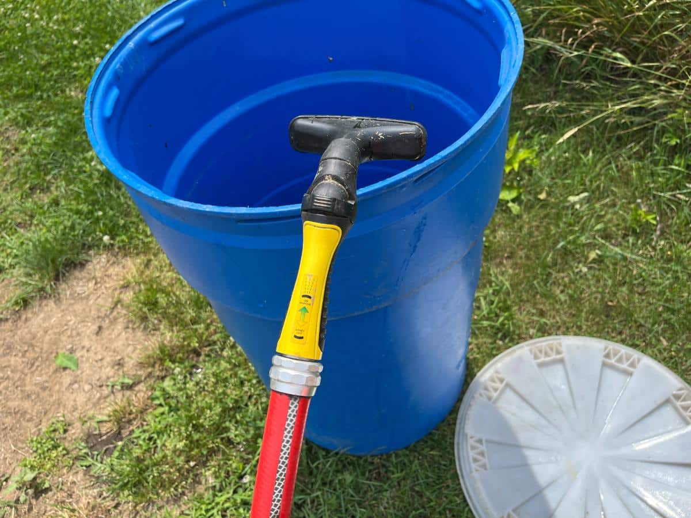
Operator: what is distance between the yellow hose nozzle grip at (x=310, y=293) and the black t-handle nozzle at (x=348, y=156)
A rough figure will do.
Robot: 0.11 m
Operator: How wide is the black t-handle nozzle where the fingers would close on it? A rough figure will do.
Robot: 0.10 m
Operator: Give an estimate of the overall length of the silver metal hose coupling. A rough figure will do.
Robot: 0.03 m
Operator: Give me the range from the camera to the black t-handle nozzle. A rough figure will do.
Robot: 0.63 m
